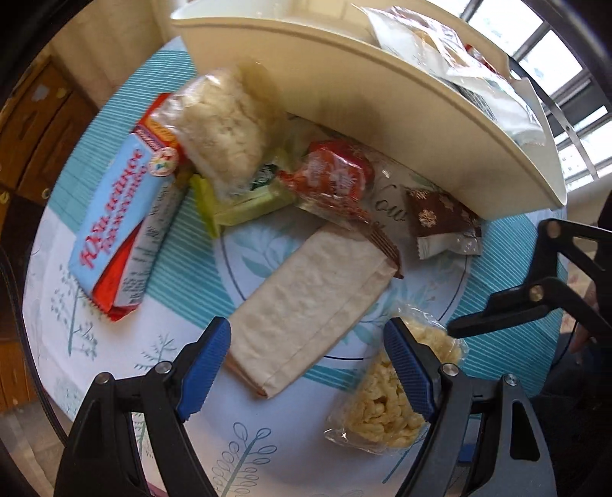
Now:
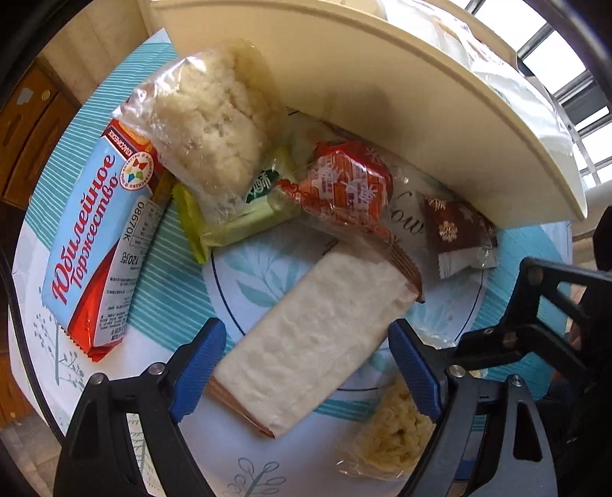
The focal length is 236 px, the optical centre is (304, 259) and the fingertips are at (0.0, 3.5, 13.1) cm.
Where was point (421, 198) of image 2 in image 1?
[404, 190]
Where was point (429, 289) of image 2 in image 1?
[410, 268]
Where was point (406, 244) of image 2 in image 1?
[389, 229]
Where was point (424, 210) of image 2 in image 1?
[407, 200]
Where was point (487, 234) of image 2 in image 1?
[471, 224]
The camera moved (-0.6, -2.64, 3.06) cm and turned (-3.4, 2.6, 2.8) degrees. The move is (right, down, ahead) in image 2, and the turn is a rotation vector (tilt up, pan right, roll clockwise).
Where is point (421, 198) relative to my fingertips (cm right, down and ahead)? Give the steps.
Match in image 1: (404, 190)
Lens distortion: too large to triangulate
Depth ~ 13.4 cm
Right of the camera ~ 7.5 cm
Down from the camera ~ -3.9 cm
Offset = (right, down, depth) - fingertips = (7.5, -3.9, 13.4) - (0.0, 3.5, 13.1) = (7.5, -7.4, 0.3) cm
Would the fingertips close on that exact spot? no
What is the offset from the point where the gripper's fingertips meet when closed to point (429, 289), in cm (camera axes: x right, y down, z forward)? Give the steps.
Match in image 1: (410, 268)
Lens distortion: too large to triangulate
Depth ~ 13.2 cm
Right of the camera ~ 7.8 cm
Down from the camera ~ 1.9 cm
Offset = (right, down, depth) - fingertips = (7.8, 1.9, 13.2) - (0.0, 3.5, 13.1) = (7.8, -1.6, 0.1) cm
Would the fingertips close on that exact spot? no
